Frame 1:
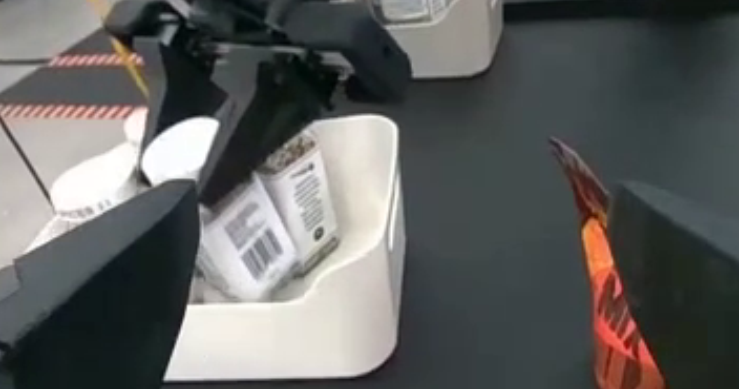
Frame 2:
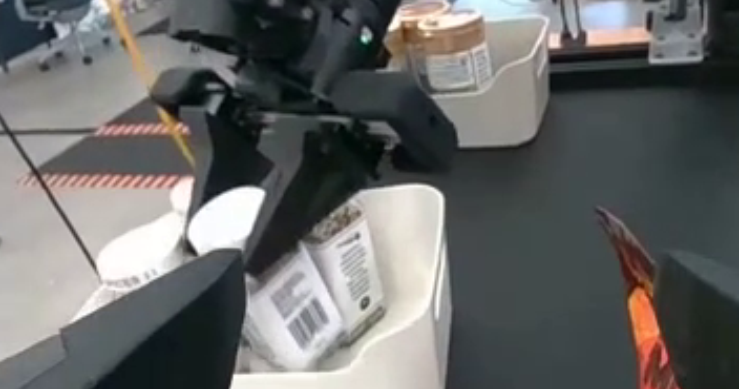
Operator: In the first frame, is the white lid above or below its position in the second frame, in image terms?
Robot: above
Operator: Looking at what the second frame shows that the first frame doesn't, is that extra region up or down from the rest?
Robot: up
